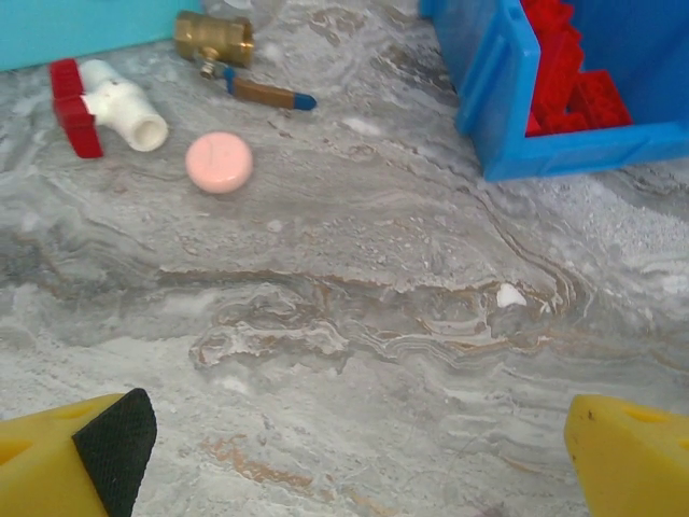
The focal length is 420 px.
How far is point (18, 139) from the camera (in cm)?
32.8
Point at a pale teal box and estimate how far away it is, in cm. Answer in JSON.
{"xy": [41, 31], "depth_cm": 32.5}
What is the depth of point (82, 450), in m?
0.07
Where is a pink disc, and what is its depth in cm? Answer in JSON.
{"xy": [219, 158], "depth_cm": 31.1}
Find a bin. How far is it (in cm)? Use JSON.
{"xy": [635, 40], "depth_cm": 33.0}
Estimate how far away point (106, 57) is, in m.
0.36
